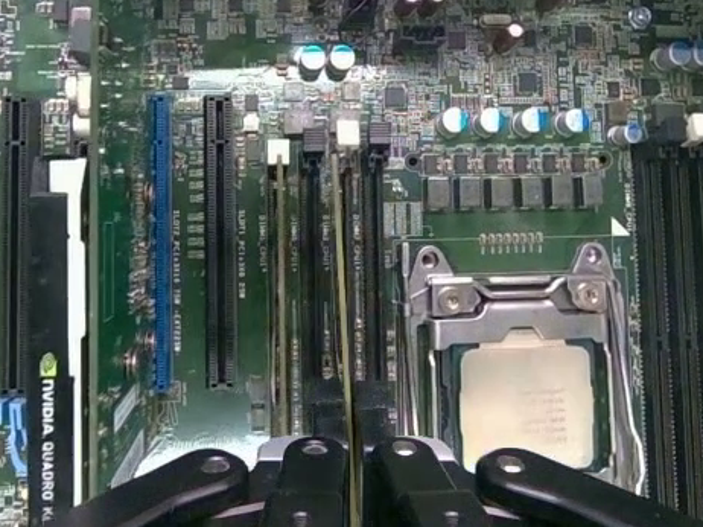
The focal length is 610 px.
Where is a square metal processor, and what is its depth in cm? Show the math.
Position in the image: (527, 396)
Edges: (458, 401), (594, 400)
Size in pixels = √((594 - 458)² + (401 - 400)²) = 136 px
Actual size ≈ 4.4 cm
Distance = focal length × actual size / size in pixels = 610 × 4.4 / 136 = 19.7 cm
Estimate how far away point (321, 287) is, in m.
0.19
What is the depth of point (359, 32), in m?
0.20
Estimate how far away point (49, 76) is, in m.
0.19
